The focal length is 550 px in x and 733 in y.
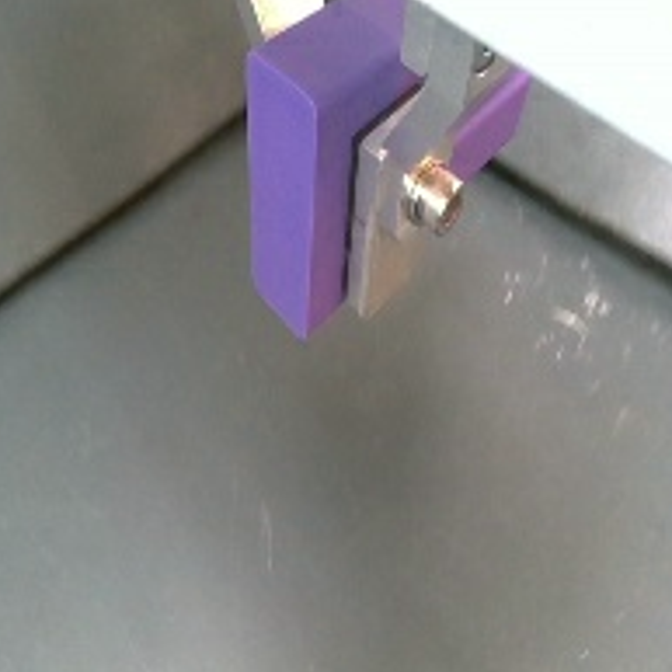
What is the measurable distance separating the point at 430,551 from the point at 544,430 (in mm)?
59

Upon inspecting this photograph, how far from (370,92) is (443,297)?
11.8 centimetres

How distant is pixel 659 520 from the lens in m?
0.186

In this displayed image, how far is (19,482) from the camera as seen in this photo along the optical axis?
180 mm

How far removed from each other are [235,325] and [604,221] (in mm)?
164

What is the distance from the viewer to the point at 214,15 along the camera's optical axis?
10.76 inches

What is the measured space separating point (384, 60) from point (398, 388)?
0.338 feet

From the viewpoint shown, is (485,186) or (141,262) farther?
(485,186)

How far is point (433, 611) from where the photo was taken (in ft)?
0.545

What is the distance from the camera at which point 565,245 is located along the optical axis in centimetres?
25.3

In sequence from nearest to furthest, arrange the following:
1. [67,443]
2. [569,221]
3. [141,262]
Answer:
[67,443] → [141,262] → [569,221]

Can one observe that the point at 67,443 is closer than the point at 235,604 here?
No

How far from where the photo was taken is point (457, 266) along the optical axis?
0.243m

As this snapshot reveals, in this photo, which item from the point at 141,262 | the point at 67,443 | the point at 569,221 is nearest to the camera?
the point at 67,443

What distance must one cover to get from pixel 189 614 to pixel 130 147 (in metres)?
0.162

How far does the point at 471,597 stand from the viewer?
0.169 meters

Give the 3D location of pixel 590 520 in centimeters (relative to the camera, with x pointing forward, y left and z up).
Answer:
(18.4, -8.4, -4.6)

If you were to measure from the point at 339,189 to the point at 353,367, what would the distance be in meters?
0.091

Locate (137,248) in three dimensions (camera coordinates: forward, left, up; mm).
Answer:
(240, 89, 29)

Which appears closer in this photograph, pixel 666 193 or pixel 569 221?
pixel 666 193

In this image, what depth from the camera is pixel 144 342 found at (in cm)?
21.3

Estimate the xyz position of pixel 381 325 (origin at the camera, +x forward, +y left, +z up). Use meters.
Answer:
(0.223, -0.018, 0.003)

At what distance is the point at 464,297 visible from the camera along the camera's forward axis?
9.20 inches
